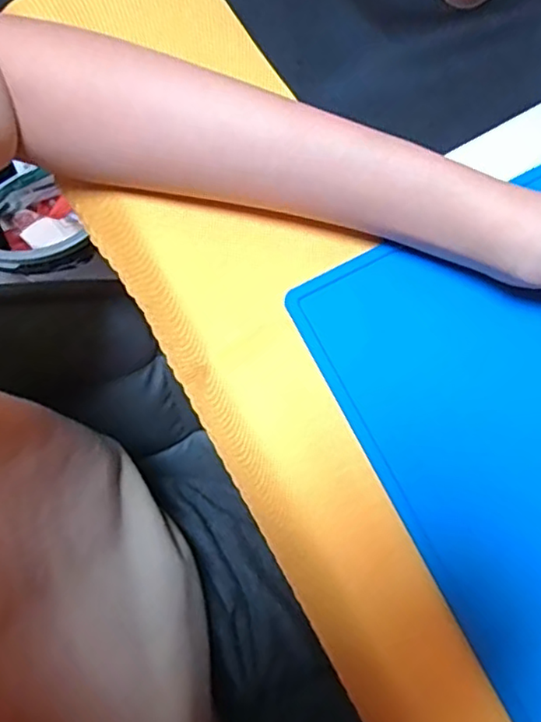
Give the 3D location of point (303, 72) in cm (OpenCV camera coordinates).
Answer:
(1.7, -15.1, 31.3)

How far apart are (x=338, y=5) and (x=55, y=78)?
6.48 inches

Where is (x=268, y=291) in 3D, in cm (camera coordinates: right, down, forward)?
(-0.1, -3.2, 28.6)

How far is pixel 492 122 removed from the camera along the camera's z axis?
30.1 centimetres

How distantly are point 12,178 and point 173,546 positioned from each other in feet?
2.01

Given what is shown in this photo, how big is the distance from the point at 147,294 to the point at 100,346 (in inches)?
7.61

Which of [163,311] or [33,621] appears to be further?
[33,621]

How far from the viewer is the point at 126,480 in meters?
0.43

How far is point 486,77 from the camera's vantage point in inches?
12.01

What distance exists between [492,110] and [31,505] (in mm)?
319

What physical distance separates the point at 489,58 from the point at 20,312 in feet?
1.13

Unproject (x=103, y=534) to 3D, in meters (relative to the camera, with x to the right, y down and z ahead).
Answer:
(-0.101, 0.104, 0.403)

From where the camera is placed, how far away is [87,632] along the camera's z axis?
0.38 meters

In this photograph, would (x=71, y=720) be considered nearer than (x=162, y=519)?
Yes

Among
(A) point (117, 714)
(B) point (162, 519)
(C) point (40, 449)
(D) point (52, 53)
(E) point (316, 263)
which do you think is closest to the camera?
(D) point (52, 53)

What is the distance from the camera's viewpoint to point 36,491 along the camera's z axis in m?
0.36

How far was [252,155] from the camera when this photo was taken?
249 millimetres

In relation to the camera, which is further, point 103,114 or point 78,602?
point 78,602

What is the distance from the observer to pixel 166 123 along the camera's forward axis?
24.7 centimetres

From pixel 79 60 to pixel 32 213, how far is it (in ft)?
2.23

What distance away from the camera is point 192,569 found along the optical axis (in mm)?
437

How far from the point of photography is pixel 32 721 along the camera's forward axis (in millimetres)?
341

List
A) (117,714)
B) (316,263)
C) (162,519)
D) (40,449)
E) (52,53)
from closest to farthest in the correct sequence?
(52,53) → (316,263) → (40,449) → (117,714) → (162,519)
